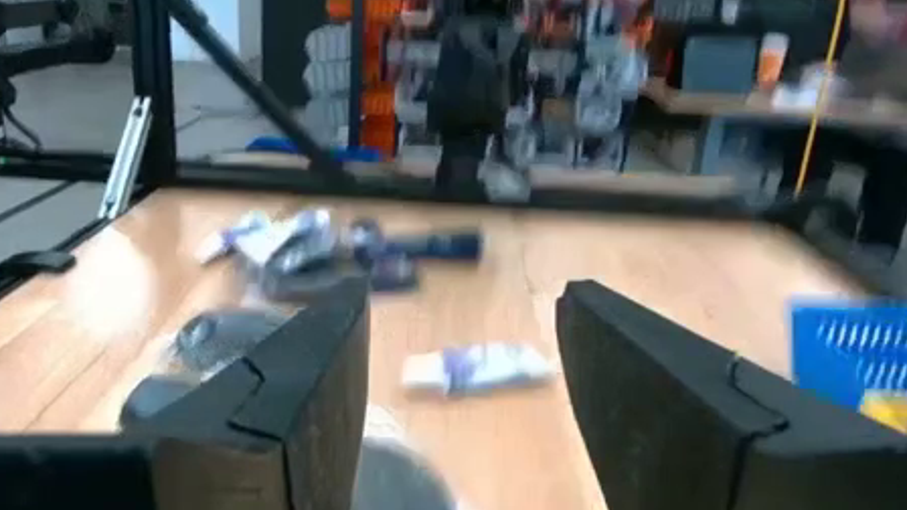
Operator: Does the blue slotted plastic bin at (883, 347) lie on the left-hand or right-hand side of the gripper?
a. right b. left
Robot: a. right
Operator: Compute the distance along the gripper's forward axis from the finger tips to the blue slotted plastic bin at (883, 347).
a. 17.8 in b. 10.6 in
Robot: b. 10.6 in
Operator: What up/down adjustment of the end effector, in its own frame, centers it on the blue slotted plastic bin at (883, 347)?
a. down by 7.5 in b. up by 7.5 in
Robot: a. down by 7.5 in
